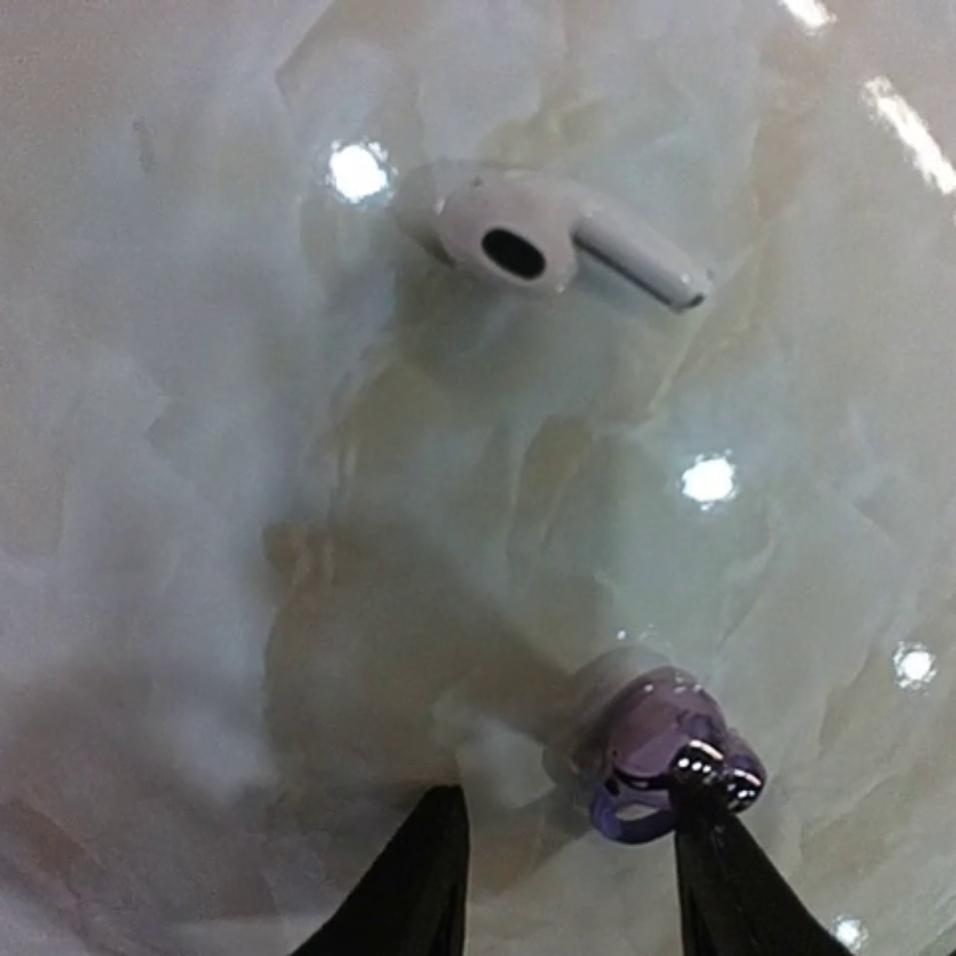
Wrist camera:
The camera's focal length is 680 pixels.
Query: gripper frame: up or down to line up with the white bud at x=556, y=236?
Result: Up
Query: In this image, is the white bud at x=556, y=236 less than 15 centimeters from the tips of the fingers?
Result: Yes
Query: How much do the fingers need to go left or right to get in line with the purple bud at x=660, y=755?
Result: Right by 12 millimeters
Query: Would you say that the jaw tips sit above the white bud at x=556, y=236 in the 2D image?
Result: No
